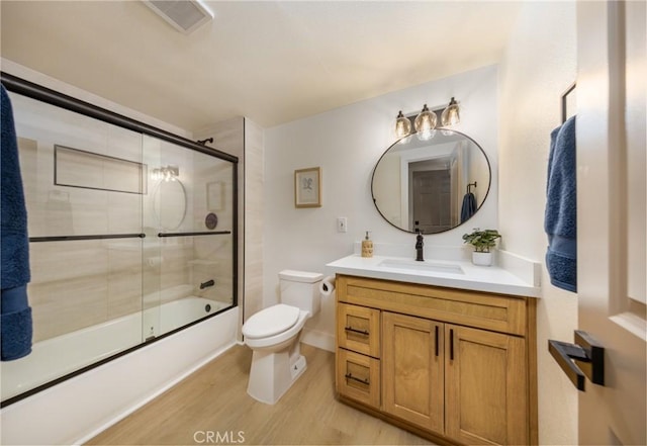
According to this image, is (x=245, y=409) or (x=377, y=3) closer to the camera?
(x=377, y=3)

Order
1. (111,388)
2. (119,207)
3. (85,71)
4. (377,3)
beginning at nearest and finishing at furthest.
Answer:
(377,3) → (111,388) → (85,71) → (119,207)

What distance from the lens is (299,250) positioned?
212 centimetres

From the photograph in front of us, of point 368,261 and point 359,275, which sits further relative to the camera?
point 368,261

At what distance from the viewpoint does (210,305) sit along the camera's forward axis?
204cm

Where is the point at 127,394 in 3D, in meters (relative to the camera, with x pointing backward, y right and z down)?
(-1.30, -1.17, 1.03)

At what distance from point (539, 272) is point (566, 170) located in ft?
1.84

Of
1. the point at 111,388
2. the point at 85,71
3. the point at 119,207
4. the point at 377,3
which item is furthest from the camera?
the point at 119,207

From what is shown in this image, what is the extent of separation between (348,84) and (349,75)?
3.8 inches

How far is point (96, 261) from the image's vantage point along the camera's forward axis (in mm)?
1757

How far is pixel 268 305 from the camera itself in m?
2.31

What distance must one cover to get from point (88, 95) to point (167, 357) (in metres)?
2.06

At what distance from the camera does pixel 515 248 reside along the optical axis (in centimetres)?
116

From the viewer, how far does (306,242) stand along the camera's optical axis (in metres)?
2.09

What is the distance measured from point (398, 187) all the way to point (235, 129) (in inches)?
66.1

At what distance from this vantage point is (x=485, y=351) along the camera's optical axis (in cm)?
98

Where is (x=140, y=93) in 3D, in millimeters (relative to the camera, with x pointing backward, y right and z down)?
(-1729, -1457, -1028)

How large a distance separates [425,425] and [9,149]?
2.04 meters

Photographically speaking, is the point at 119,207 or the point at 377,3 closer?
the point at 377,3

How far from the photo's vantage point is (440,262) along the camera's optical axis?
151 cm

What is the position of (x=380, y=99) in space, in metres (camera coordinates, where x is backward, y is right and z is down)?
(-1.78, 0.47, -1.01)

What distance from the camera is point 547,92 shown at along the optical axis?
833mm

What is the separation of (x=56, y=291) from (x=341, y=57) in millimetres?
2572
